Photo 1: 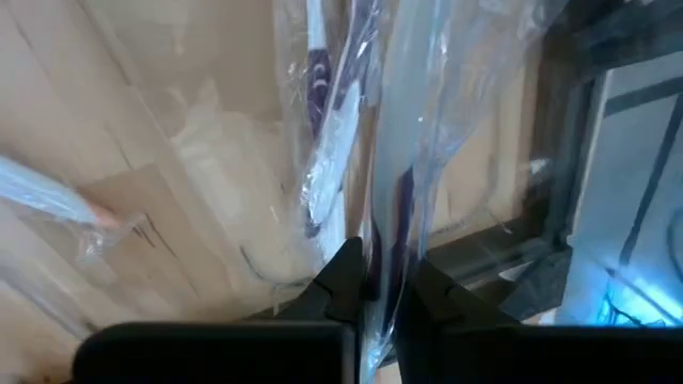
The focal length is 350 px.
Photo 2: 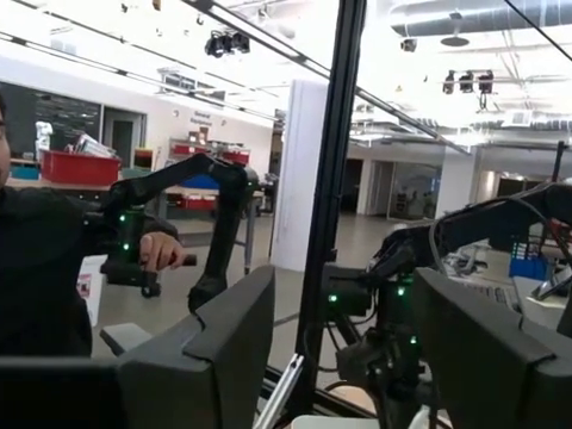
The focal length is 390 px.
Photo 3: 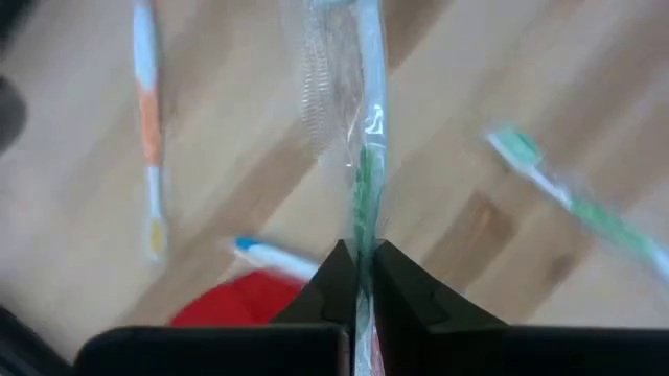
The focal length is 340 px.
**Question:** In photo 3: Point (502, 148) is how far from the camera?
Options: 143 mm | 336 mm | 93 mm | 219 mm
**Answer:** 219 mm

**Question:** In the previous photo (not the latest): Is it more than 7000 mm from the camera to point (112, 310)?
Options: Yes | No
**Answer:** No

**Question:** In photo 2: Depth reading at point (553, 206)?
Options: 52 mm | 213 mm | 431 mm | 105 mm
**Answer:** 431 mm

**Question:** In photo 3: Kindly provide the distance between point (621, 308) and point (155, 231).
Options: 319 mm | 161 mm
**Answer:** 319 mm

